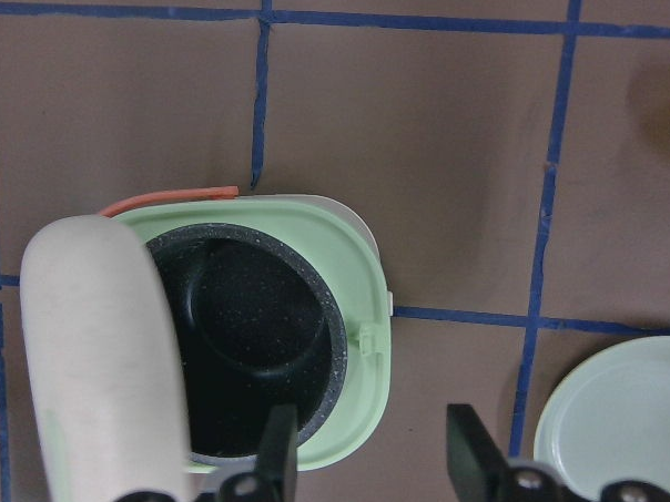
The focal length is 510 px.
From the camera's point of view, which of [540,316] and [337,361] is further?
[540,316]

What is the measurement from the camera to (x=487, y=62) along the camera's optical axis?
40.7 centimetres

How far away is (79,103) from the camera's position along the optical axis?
1.451 ft

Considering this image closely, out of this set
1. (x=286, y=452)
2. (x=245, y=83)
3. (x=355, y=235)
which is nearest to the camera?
(x=286, y=452)

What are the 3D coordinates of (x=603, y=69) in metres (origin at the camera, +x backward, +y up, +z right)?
(-0.400, 0.143, 0.212)

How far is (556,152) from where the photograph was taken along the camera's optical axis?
16.31 inches

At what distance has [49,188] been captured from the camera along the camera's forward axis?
45.8cm

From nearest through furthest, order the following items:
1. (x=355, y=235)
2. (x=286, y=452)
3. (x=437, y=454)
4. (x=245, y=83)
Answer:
(x=286, y=452) → (x=355, y=235) → (x=245, y=83) → (x=437, y=454)

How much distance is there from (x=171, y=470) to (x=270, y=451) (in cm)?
18.1

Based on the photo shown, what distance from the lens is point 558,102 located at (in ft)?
1.34

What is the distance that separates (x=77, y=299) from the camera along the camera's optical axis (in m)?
0.27

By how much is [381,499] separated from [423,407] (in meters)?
0.10

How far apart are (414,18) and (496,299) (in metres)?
0.24

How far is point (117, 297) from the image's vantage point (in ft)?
0.88

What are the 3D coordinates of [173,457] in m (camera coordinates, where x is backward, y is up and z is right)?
(-0.279, -0.112, -0.087)

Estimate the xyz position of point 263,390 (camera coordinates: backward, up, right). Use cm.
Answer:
(-37.6, -10.2, -5.2)

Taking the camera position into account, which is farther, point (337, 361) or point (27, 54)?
point (27, 54)

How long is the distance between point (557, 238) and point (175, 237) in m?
0.31

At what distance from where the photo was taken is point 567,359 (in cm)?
44.2

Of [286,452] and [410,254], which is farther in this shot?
[410,254]

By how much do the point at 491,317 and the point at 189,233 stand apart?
0.915ft

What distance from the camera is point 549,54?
0.40 metres

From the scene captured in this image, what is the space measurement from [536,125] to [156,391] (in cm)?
34.1
